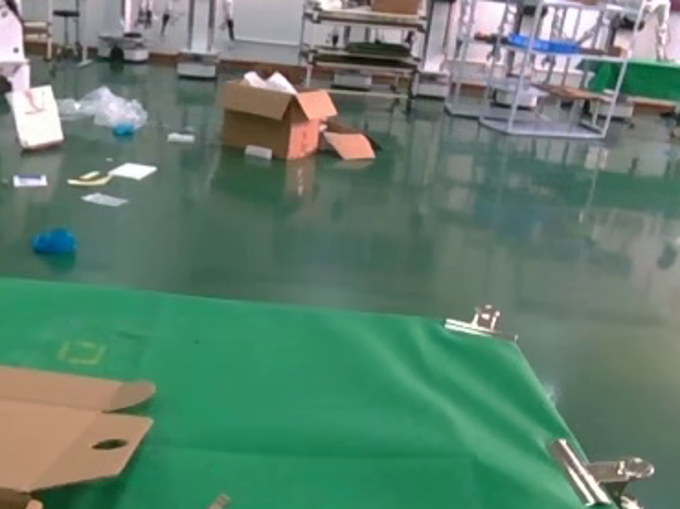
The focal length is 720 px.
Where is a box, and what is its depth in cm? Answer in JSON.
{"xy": [272, 120], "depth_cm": 434.7}
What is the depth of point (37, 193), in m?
3.396
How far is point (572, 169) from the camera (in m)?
4.946
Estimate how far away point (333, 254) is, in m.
3.075
